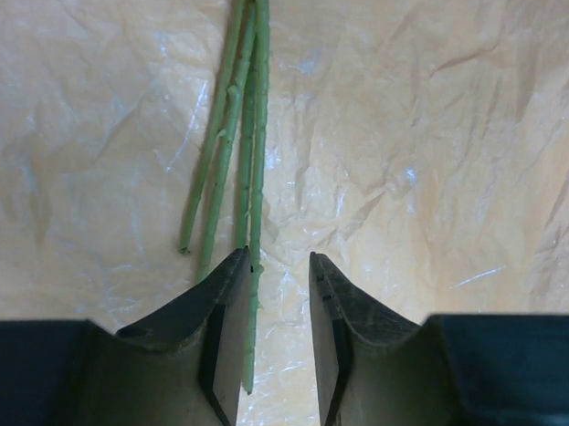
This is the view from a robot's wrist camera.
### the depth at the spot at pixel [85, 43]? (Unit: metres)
0.142 metres

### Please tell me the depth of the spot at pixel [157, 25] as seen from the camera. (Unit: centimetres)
15.2 centimetres

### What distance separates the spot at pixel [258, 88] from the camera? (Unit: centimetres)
17.0 centimetres

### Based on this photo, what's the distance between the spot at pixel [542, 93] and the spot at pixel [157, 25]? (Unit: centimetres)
20.7 centimetres

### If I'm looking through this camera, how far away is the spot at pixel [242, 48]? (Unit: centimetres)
16.4 centimetres

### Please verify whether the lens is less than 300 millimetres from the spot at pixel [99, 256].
yes

